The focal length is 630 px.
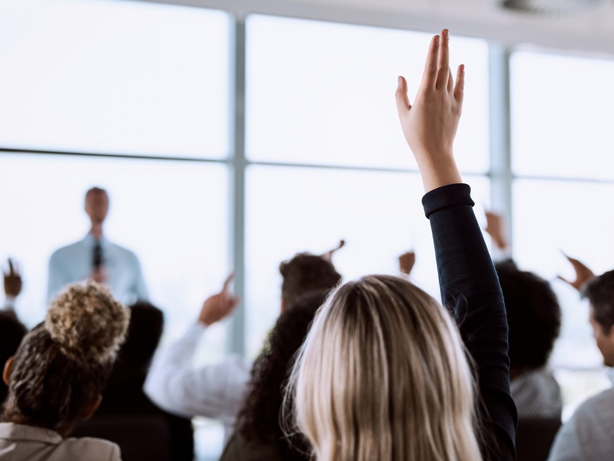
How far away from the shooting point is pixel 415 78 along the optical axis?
4867mm

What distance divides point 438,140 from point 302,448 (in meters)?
0.70

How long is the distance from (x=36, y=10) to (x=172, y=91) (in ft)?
3.22

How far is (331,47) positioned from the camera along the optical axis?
463 centimetres

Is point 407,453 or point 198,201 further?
point 198,201

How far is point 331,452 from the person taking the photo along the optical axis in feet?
2.17

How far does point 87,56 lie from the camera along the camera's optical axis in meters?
4.10

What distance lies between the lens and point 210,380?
1926mm

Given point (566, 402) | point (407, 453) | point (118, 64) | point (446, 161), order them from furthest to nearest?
point (566, 402) → point (118, 64) → point (446, 161) → point (407, 453)

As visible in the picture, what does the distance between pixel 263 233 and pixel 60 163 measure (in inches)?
55.9

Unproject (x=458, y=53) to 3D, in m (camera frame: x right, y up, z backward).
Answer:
(1.21, 1.41, -4.98)

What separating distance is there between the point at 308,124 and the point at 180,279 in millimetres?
1429

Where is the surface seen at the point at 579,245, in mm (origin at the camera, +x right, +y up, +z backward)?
(2227, -123, -5125)

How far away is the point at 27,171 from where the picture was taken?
4.01 m

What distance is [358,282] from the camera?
0.72 metres

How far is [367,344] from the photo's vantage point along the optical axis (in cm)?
66

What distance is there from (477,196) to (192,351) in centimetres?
344

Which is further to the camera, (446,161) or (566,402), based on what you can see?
(566,402)

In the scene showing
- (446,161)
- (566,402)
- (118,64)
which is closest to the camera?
(446,161)

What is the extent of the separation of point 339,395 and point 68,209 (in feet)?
12.4

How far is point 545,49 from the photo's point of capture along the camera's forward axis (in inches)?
190

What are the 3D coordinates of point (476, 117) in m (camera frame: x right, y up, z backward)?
(1.36, 0.91, -5.03)

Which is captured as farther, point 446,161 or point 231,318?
point 231,318
